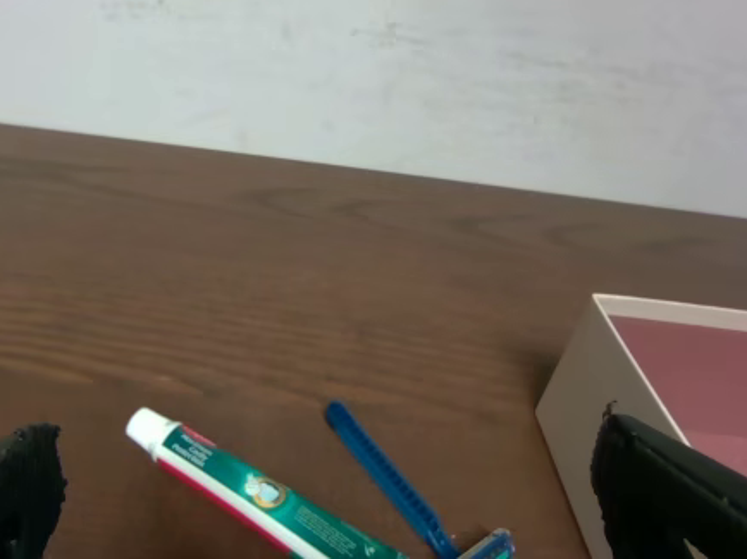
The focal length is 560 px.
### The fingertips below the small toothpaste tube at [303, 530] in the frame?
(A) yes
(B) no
(B) no

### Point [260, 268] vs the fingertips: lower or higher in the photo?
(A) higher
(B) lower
(A) higher

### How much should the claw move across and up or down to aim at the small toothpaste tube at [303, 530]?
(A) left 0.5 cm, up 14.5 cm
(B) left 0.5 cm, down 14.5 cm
(B) left 0.5 cm, down 14.5 cm

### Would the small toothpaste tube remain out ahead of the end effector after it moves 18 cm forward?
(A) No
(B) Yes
(A) No

